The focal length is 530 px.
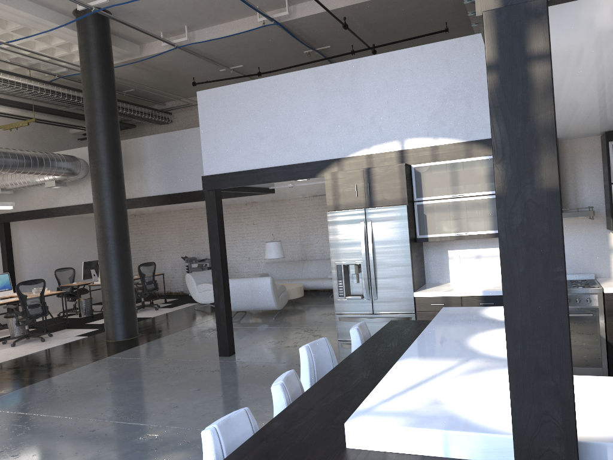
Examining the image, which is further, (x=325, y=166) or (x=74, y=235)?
(x=74, y=235)

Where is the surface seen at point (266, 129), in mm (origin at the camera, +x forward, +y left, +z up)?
(6575, 493, 1351)

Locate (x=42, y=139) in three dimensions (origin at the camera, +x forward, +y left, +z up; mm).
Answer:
(12864, 6390, 2397)

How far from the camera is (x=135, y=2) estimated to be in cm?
851

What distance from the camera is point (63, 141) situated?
13.4m

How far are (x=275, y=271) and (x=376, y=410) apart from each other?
10896 millimetres

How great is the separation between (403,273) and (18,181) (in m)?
8.48

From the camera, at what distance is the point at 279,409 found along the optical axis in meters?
2.45

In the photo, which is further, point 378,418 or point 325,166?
point 325,166

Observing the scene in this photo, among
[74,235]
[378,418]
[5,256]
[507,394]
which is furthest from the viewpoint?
[74,235]

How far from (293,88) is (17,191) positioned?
25.0ft

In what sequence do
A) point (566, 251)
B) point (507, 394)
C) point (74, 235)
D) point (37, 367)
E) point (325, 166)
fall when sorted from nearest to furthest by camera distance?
point (507, 394), point (566, 251), point (325, 166), point (37, 367), point (74, 235)

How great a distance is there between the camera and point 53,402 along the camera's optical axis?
5.60 metres

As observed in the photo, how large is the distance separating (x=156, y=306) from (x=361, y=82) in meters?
8.34

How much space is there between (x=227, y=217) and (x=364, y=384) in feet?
37.5

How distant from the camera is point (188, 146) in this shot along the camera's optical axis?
30.9 ft

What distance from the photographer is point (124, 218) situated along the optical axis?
348 inches

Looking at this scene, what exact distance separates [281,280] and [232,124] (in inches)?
234

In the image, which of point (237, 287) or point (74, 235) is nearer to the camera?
point (237, 287)

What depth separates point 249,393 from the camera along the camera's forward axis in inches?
212

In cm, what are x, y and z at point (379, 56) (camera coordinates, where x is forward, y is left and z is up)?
(598, -82, 204)

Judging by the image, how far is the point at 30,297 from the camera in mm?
9117

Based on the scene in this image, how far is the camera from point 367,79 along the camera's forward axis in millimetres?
6043
